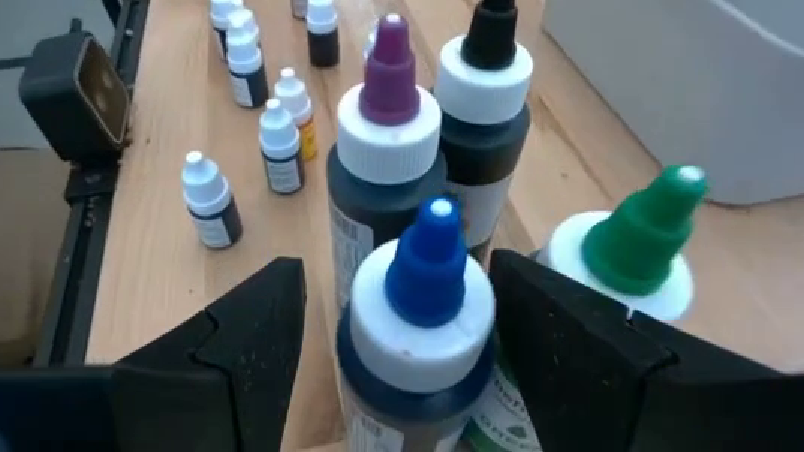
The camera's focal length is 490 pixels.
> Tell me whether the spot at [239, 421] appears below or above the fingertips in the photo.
In the photo, the spot at [239, 421] is below the fingertips.
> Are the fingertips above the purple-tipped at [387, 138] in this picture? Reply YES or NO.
NO.
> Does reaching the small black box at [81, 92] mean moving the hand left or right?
From what I can see, left.
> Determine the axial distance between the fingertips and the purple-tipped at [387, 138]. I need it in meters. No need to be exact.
Roughly 0.02 m.
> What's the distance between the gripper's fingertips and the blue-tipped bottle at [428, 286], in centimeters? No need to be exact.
I'd put it at 3 cm.
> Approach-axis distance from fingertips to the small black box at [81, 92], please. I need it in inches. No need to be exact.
The small black box at [81, 92] is 5 in ahead.
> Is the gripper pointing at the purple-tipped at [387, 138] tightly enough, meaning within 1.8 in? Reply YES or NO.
YES
